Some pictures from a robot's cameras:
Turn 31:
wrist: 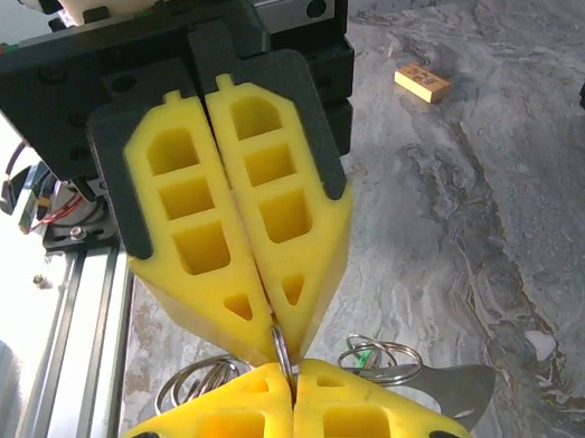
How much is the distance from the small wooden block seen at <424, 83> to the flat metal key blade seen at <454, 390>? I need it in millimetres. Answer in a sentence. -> The Euclidean distance from the small wooden block seen at <424, 83> to the flat metal key blade seen at <454, 390> measures 343mm.
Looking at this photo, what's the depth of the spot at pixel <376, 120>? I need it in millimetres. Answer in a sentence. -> The z-distance from the camera to the spot at pixel <376, 120> is 479mm.
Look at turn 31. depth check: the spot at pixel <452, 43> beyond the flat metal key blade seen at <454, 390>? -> Yes
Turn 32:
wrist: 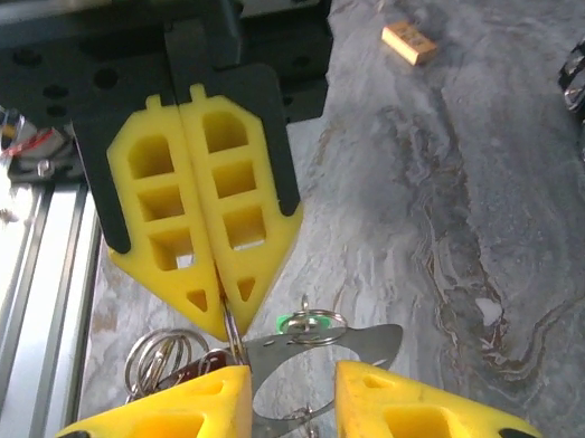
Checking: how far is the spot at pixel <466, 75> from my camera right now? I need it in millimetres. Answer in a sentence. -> The depth at the spot at pixel <466, 75> is 477mm.
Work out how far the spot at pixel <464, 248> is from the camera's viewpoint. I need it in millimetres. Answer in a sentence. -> Along the camera's viewing axis, the spot at pixel <464, 248> is 353mm out.
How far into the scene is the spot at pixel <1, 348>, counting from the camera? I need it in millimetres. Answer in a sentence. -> By my estimate, the spot at pixel <1, 348> is 301mm from the camera.
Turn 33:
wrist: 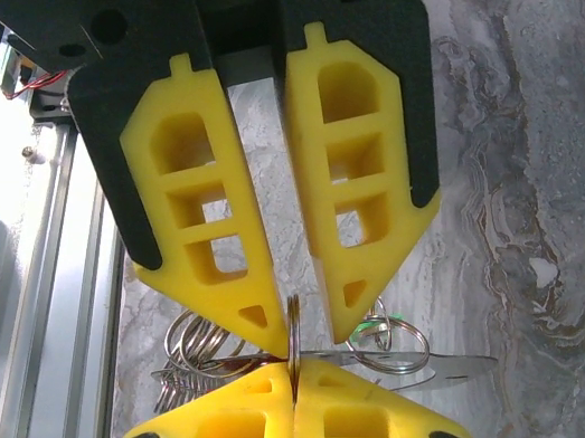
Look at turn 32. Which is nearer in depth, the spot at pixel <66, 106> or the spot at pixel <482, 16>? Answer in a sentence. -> Checking the spot at pixel <66, 106> against the spot at pixel <482, 16>, the one with less depth is the spot at pixel <66, 106>.
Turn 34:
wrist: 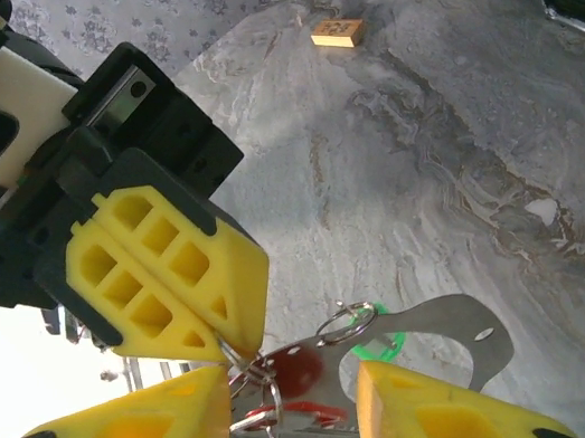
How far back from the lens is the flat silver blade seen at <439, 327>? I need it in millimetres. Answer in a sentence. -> Along the camera's viewing axis, the flat silver blade seen at <439, 327> is 161mm out.
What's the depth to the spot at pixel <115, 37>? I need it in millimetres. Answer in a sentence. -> The image puts the spot at pixel <115, 37> at a depth of 640mm.
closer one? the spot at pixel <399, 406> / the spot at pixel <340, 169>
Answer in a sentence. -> Out of the spot at pixel <399, 406> and the spot at pixel <340, 169>, closest to the camera is the spot at pixel <399, 406>.
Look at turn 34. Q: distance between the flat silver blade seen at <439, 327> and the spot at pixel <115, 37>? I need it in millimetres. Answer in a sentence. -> The real-world distance between the flat silver blade seen at <439, 327> and the spot at pixel <115, 37> is approximately 652mm.
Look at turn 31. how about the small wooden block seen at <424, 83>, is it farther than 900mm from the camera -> No
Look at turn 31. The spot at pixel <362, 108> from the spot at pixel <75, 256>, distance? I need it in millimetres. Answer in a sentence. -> The distance from the spot at pixel <362, 108> to the spot at pixel <75, 256> is 335mm.
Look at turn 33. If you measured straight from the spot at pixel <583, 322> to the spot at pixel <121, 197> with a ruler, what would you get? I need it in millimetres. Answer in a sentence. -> Between the spot at pixel <583, 322> and the spot at pixel <121, 197>, the distance is 311mm.
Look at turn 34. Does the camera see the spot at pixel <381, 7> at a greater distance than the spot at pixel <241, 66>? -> No
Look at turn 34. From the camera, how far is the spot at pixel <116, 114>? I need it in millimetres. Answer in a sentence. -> The spot at pixel <116, 114> is at a depth of 155mm.
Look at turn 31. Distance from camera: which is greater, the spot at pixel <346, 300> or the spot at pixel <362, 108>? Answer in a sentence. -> Depth comparison of the spot at pixel <346, 300> and the spot at pixel <362, 108>: the farther is the spot at pixel <362, 108>.
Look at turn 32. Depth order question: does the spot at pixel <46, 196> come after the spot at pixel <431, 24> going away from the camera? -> No
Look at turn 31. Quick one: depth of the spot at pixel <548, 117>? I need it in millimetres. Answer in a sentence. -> Looking through the camera, the spot at pixel <548, 117> is about 456mm away.
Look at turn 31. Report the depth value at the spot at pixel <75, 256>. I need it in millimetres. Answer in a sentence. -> By my estimate, the spot at pixel <75, 256> is 390mm from the camera.
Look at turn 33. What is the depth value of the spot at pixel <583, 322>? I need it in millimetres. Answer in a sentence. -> The estimated depth of the spot at pixel <583, 322> from the camera is 286mm.
